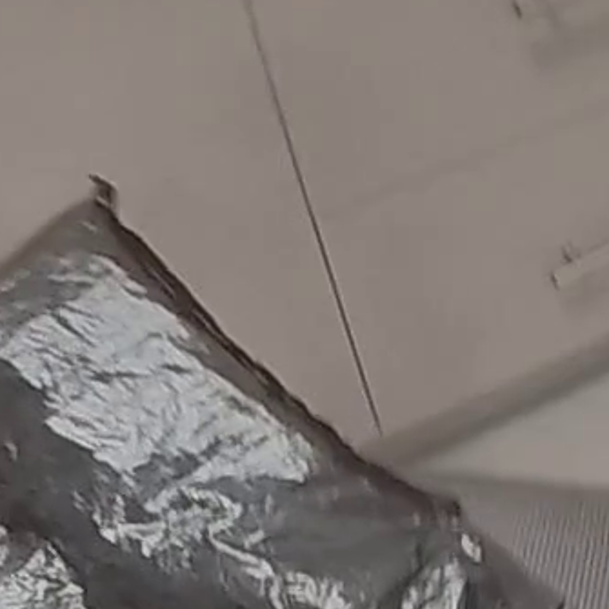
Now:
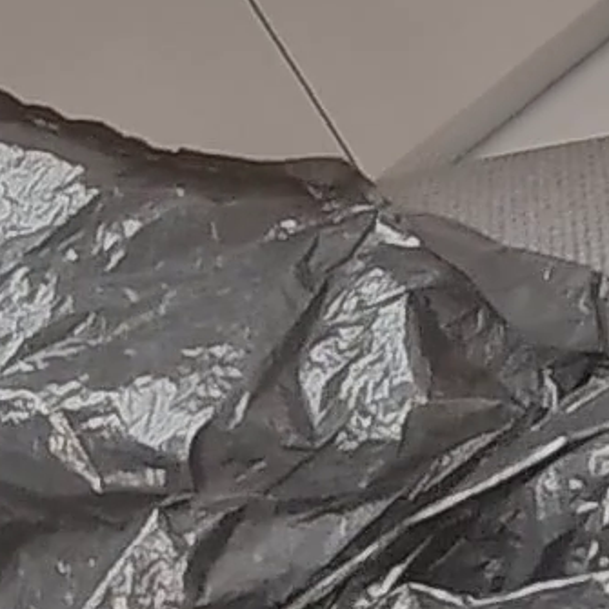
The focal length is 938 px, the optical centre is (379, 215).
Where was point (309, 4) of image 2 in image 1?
[374, 291]
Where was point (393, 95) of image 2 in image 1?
[422, 377]
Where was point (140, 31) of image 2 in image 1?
[242, 280]
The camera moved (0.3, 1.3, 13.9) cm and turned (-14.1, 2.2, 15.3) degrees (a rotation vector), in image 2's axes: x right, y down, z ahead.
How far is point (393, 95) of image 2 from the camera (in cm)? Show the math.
In image 1: (422, 377)
Lens distortion: small
Without the rotation = (422, 377) rotated by (14.1, -2.2, -15.3) degrees = (396, 135)
Parallax in y = 135 - 95 = 40 px
Pixels from centre = 135 - 215 = -80 px
Depth = (focal length * move down - pixels from centre * move ahead) / parallax = (938 * 1.3 - (-80) * 13.9) / 40 = (1219.4 - (-1112)) / 40 = 2331.4 / 40 = 58.3 cm
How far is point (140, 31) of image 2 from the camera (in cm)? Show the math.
In image 1: (242, 280)
Lens distortion: too large to triangulate
Depth ≈ 46.5 cm
